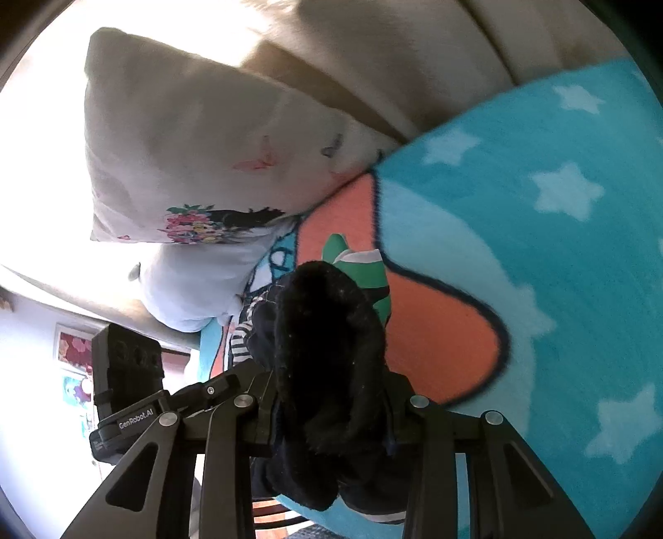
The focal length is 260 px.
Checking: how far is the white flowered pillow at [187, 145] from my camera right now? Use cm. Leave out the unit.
16.6
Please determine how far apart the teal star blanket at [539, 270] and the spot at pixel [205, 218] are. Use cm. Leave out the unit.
31.9
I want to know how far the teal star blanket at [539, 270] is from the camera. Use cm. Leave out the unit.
12.6
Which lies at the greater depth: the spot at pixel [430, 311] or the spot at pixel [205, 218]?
spot at pixel [205, 218]
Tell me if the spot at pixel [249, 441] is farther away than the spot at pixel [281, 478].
No.
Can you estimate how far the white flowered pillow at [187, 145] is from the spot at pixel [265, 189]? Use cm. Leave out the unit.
9.9
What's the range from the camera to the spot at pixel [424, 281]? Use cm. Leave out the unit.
19.6
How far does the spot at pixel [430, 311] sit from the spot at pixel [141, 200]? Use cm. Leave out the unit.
29.6
